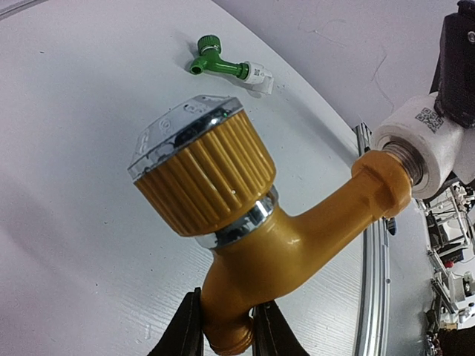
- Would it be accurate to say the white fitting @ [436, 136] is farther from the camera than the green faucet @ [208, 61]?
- no
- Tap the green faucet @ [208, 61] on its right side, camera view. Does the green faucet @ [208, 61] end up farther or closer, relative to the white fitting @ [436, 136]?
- farther
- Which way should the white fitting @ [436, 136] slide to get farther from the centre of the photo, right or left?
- right
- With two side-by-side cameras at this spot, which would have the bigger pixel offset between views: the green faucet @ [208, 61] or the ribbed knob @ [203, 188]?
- the ribbed knob
